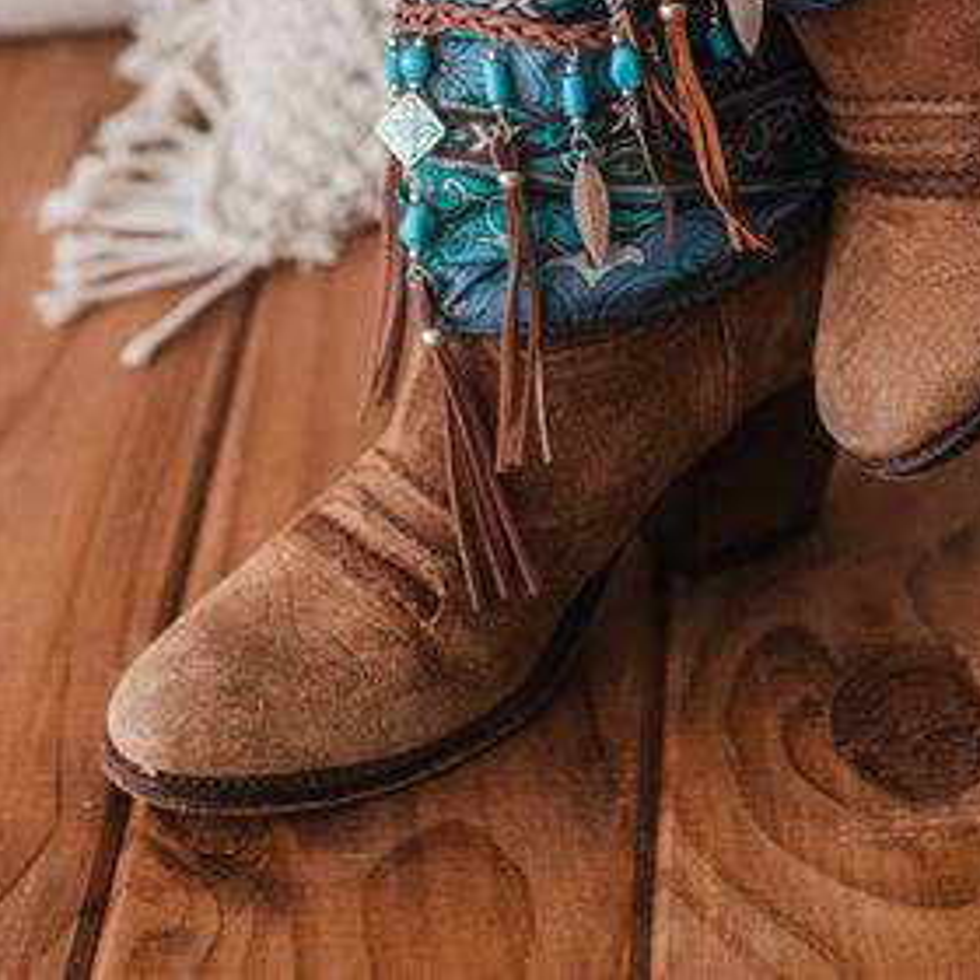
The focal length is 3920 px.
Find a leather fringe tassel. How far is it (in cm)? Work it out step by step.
Pixel: (474, 481)
Edge pixels: (418, 274), (505, 596)
Apparent size = √((505 - 418)² + (596 - 274)²) = 334 px
Actual size ≈ 9.2 cm
Depth = focal length · actual size / apparent size = 3920 · 9.2 / 334 = 108.0 cm
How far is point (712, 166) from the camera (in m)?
1.050
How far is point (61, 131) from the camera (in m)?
1.413
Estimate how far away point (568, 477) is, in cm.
109.1
